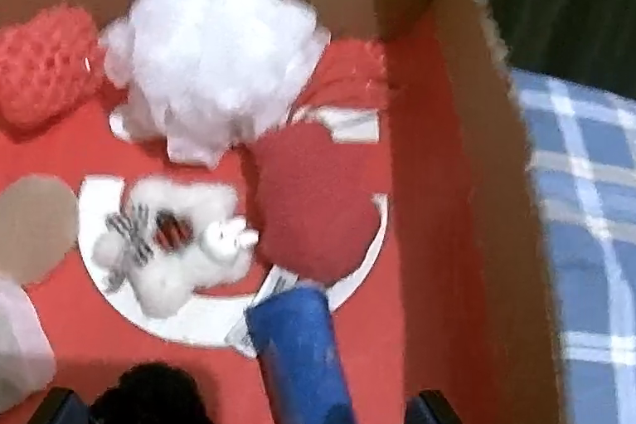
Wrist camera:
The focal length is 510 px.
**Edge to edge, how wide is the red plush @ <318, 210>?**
roughly 1.7 inches

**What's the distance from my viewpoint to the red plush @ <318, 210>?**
roughly 7.2 inches

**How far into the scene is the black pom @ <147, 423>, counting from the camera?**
roughly 5.9 inches

